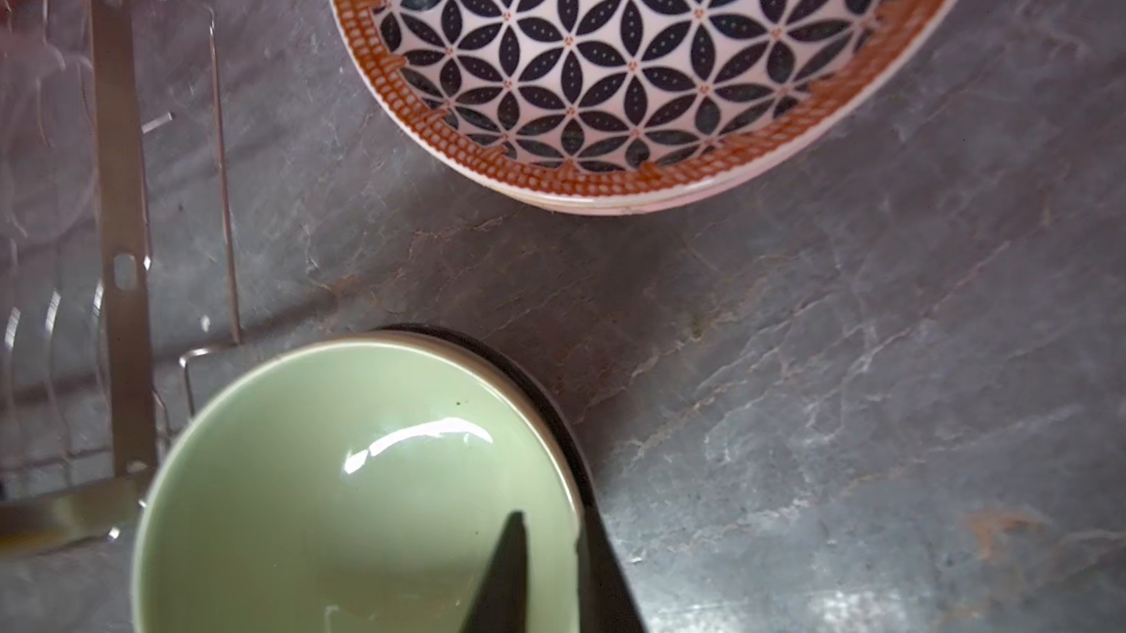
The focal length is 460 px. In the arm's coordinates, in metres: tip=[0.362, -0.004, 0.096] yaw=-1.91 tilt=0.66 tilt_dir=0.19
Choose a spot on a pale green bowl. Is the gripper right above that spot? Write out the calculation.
Pale green bowl: at (291, 571)
Going straight down, the gripper lands at: (622, 443)
Error right in the picture: about -0.090 m
Error up in the picture: about -0.030 m
Picture right, in the arm's axes = (cos(yaw), sin(yaw)) = (cos(-1.91), sin(-1.91)) = (-0.333, -0.943)
Picture up, in the arm's axes = (-sin(yaw), cos(yaw)) = (0.943, -0.333)
Move = error right * picture right + error up * picture up = -0.090 * (-0.333, -0.943) + (-0.030) * (0.943, -0.333) = (0.002, 0.095) m
Goal = tip + move = (0.362, -0.004) + (0.002, 0.095) = (0.364, 0.091) m
Length of the move = sqrt(0.002^2 + 0.095^2) = 0.095 m
Lined up (within 0.02 m)? 0.095 >= 0.02, so no
